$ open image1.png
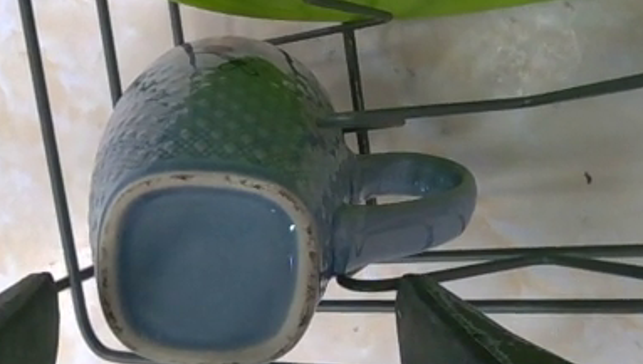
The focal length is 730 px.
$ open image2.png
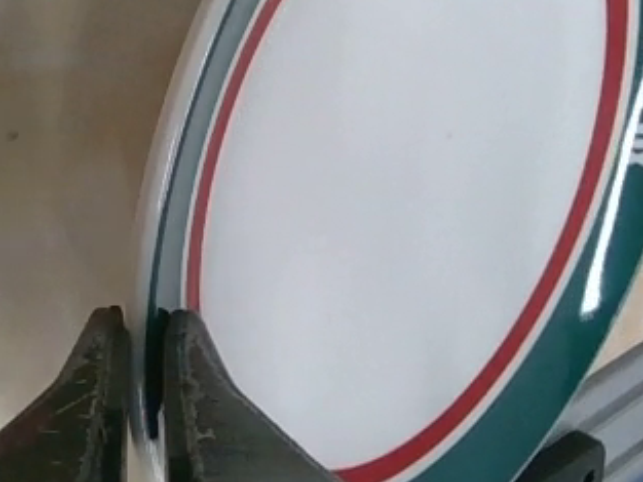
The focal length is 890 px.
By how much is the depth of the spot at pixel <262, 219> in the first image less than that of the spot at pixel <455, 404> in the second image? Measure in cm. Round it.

11cm

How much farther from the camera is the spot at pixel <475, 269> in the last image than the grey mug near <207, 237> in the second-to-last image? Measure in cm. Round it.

11cm

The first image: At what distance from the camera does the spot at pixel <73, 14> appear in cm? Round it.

29cm

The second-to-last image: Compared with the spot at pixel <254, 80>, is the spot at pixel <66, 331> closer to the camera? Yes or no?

No

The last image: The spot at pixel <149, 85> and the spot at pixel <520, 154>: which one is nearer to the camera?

The spot at pixel <149, 85>

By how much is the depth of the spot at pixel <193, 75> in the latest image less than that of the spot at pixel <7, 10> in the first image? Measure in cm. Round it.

18cm

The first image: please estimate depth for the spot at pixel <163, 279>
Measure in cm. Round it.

13cm

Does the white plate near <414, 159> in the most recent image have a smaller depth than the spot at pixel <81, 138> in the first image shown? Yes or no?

Yes

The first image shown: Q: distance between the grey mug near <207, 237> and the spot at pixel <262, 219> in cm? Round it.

1cm

